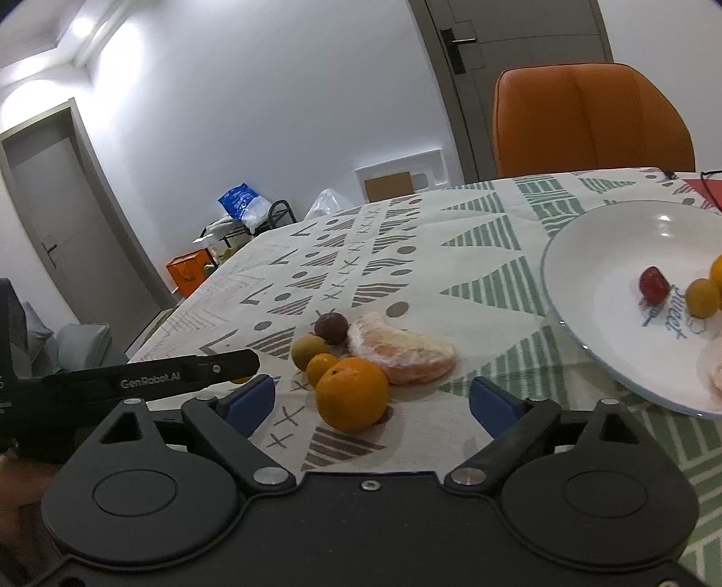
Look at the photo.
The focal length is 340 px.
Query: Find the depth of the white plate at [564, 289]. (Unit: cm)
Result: 17.3 cm.
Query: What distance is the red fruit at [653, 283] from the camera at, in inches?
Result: 6.0 in.
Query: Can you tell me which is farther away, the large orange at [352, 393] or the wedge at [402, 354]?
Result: The wedge.
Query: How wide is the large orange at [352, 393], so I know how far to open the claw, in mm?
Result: 43 mm.
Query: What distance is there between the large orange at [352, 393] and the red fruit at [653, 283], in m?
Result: 0.193 m.
